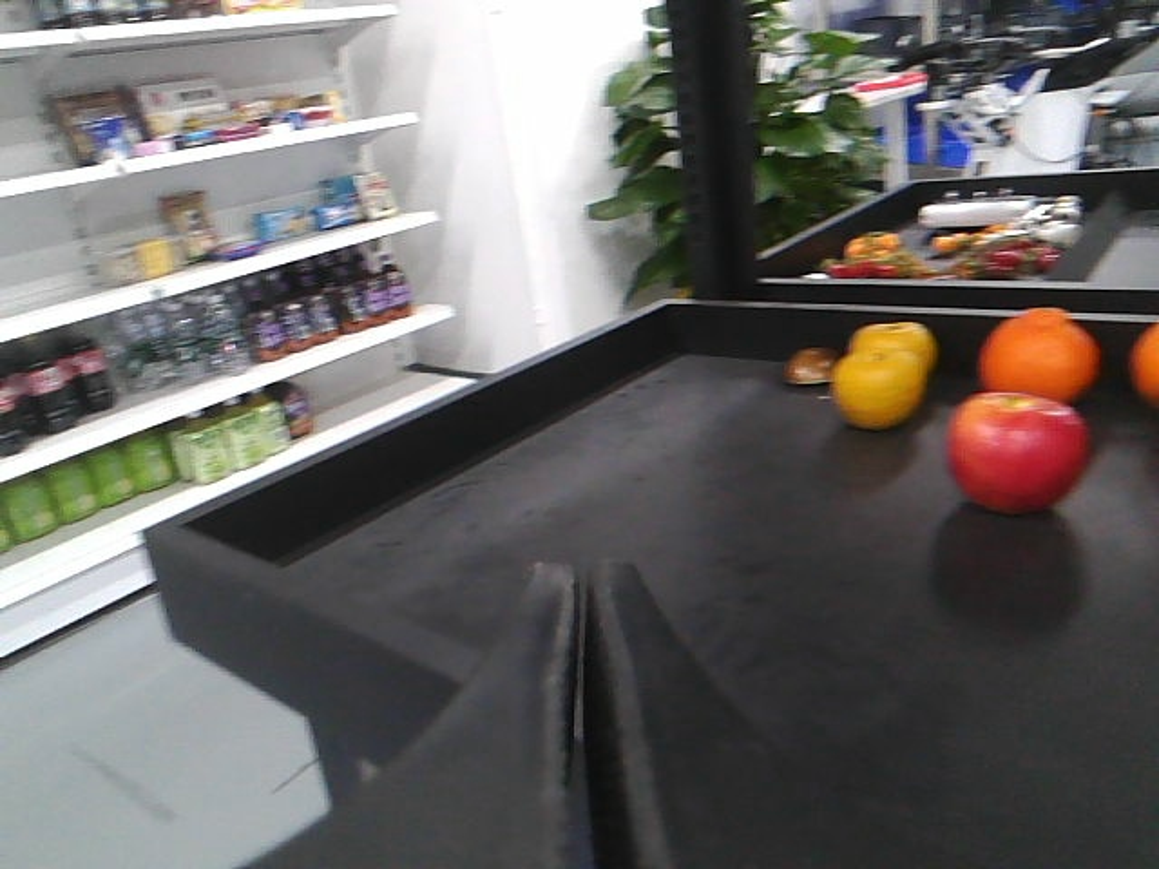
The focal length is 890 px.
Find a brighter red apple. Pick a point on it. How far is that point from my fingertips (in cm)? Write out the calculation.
Where the fingertips would meet: at (574, 632), depth ≈ 12.0 cm
Brighter red apple: at (1020, 448), depth ≈ 66.5 cm
Ahead = object depth − fingertip depth = 66.5 − 12.0 = 54.5 cm
Right of the fingertips ≈ 32.9 cm
Down from the fingertips ≈ -0.2 cm
Total distance = √(ahead² + right² + down²) = √(54.5² + 32.9² + (-0.2)²) = 63.7 cm
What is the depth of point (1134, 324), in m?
0.859
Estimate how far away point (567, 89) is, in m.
2.733
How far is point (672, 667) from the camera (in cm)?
9.0
